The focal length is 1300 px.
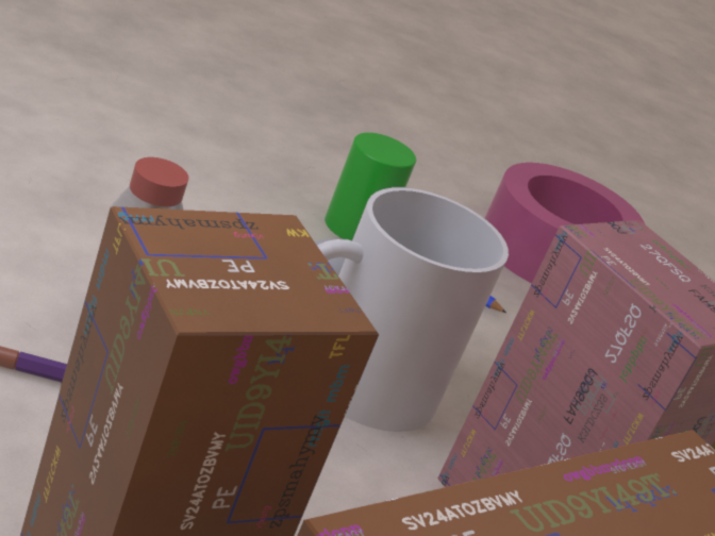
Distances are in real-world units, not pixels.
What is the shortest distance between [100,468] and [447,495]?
5.58 inches

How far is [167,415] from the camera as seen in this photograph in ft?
1.40

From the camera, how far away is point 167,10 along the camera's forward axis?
1154 millimetres

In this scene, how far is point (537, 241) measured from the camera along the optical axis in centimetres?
93.4

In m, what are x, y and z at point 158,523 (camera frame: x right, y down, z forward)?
(-0.070, 0.090, 0.456)

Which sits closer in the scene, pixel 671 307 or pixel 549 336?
pixel 671 307

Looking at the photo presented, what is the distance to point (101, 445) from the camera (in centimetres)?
46.0

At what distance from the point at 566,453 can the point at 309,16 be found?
71.7cm

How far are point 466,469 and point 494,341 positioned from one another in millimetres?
176

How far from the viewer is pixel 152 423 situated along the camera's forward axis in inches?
16.75

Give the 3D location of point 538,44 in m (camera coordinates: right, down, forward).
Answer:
(0.197, -0.243, 1.420)

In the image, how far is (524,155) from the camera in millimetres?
1143

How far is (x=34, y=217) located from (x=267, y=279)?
1.280 feet

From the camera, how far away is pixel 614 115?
4.291ft

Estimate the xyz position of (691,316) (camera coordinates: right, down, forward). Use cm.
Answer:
(15.2, 2.2, 59.8)

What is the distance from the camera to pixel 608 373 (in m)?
0.62

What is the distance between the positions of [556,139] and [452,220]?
1.552 feet

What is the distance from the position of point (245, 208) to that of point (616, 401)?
0.36 meters

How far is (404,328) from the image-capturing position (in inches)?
27.63
